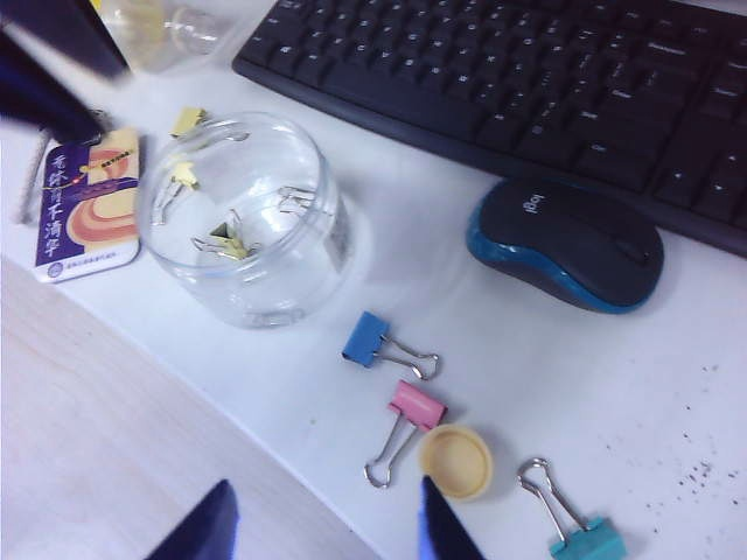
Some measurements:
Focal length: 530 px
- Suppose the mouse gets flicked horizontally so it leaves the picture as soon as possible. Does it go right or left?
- right
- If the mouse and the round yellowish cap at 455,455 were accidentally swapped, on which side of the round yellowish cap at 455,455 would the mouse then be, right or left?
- left
